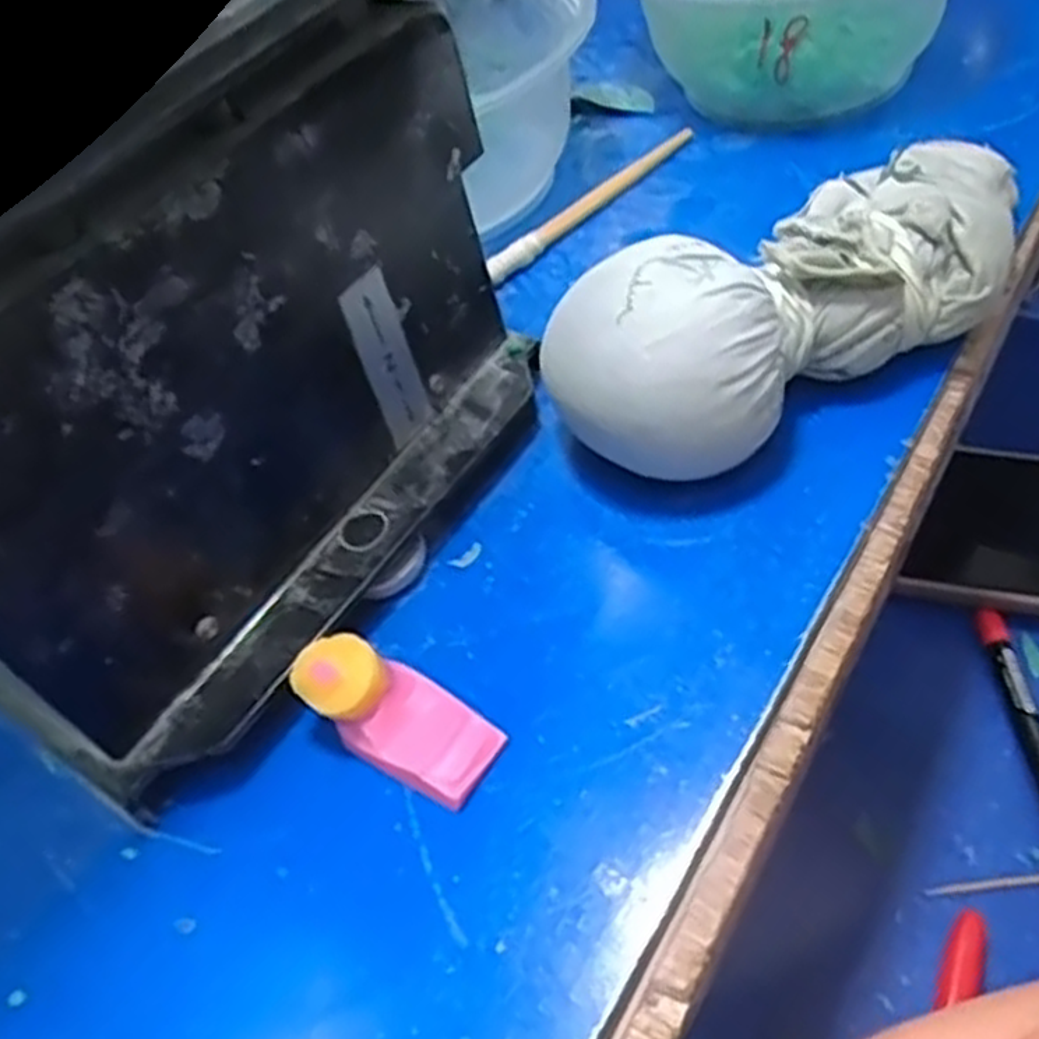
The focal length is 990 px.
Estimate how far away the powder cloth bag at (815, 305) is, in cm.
26.4
